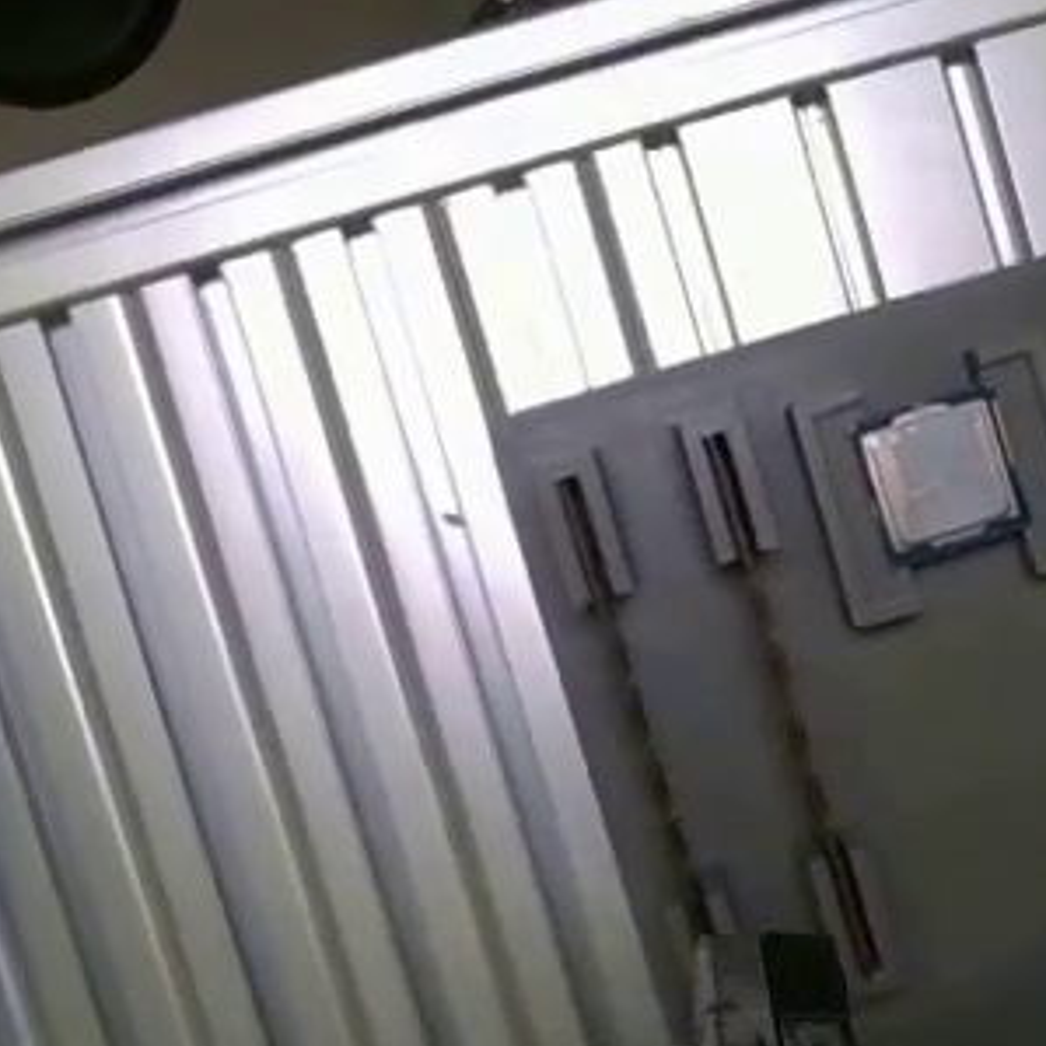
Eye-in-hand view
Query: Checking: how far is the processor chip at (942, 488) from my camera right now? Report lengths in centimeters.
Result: 33.7 centimeters
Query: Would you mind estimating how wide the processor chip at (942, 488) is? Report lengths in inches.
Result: 1.3 inches
